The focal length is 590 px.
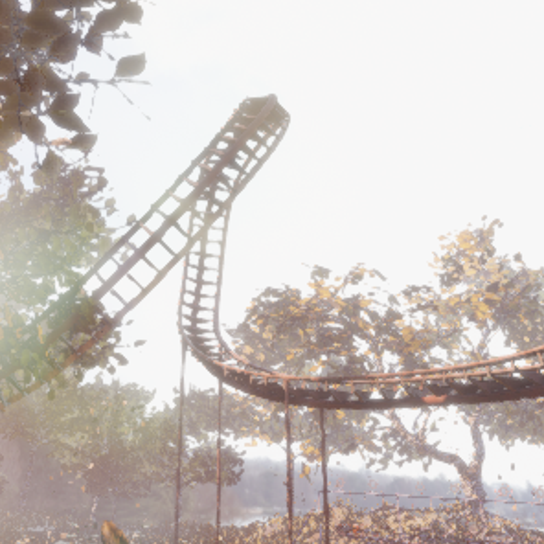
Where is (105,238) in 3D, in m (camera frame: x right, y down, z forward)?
(-8.27, -1.69, 27.58)

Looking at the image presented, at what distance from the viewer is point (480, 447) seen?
66.5 m

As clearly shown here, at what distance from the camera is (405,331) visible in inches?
2412

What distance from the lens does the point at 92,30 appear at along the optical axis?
712cm

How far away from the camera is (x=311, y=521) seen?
6513 cm

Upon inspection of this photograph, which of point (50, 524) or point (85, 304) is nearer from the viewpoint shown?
point (85, 304)

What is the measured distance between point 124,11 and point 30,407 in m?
70.1

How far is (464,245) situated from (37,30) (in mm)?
72188

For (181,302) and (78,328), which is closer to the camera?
(78,328)

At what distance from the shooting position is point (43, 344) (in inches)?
814

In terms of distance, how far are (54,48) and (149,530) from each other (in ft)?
216

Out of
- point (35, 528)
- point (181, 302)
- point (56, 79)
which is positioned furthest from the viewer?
point (35, 528)

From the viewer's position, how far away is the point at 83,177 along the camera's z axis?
82.9 ft

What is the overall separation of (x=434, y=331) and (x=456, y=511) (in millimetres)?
18364

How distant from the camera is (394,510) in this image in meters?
65.6

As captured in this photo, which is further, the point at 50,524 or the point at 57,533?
the point at 50,524

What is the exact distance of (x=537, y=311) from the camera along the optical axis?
6760cm

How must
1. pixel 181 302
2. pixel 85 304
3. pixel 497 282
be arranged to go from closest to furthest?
1. pixel 85 304
2. pixel 181 302
3. pixel 497 282

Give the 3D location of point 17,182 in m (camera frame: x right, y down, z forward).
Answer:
(-11.31, -3.95, 24.14)

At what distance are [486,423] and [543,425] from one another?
689cm

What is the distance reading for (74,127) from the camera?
705cm

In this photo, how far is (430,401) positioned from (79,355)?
13016 mm

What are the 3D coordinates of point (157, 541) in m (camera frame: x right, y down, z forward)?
(-10.45, 23.37, 51.10)
